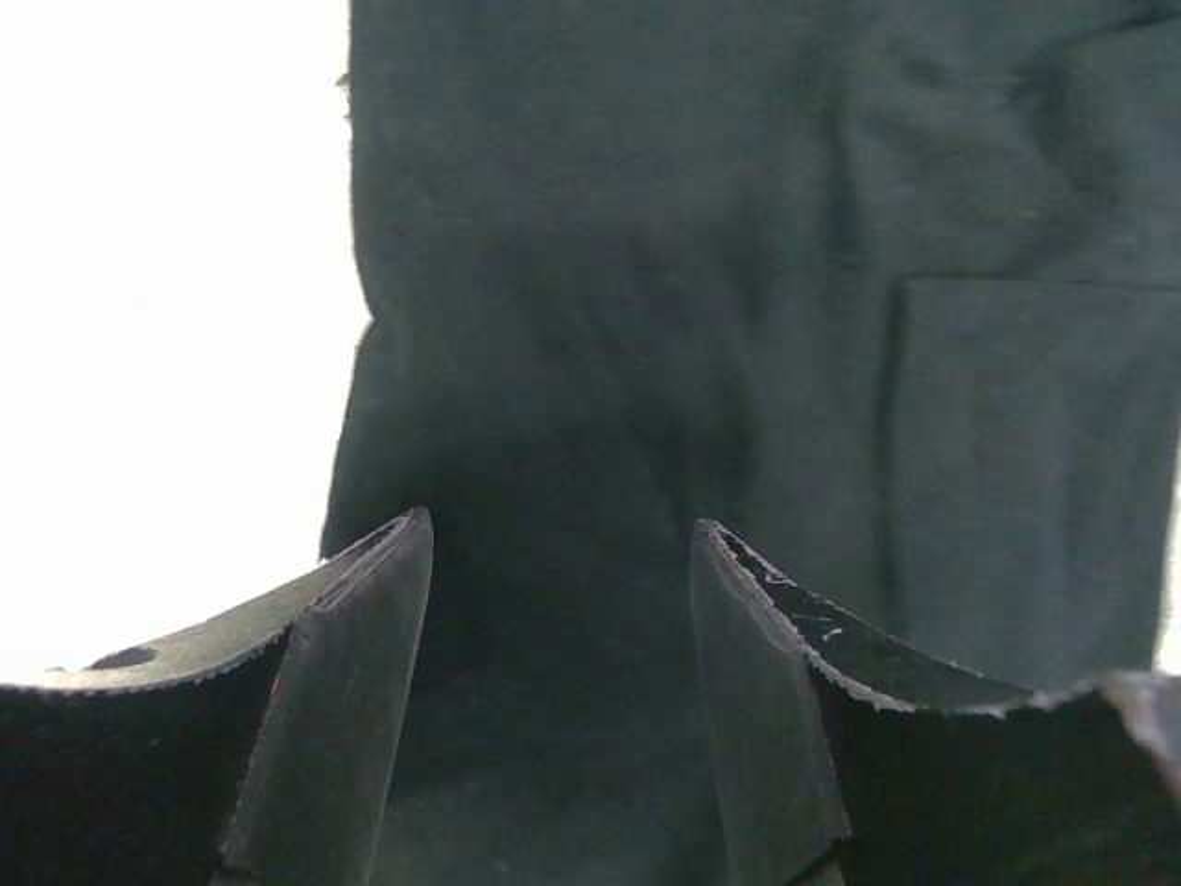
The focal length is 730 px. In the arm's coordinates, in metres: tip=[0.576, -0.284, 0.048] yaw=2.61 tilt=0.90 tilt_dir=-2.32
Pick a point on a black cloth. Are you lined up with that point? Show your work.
Black cloth: at (814, 275)
Spot straight below the gripper: (540, 523)
Gap right in the image ≈ 0.069 m
Gap up in the image ≈ 0.062 m
Image right, in the arm's axes = (cos(yaw), sin(yaw)) = (cos(2.61), sin(2.61)) = (-0.862, 0.507)
Image up, in the arm's axes = (-sin(yaw), cos(yaw)) = (-0.507, -0.862)
Move = gap right × image right + gap up × image up = 0.069 × (-0.862, 0.507) + 0.062 × (-0.507, -0.862) = (-0.091, -0.018) m
Goal = tip + move = (0.576, -0.284) + (-0.091, -0.018) = (0.485, -0.302) m
Distance to move = √((-0.091)² + (-0.018)²) = 0.093 m
Lined up (within 0.02 m)? 0.093 ≥ 0.02, so no
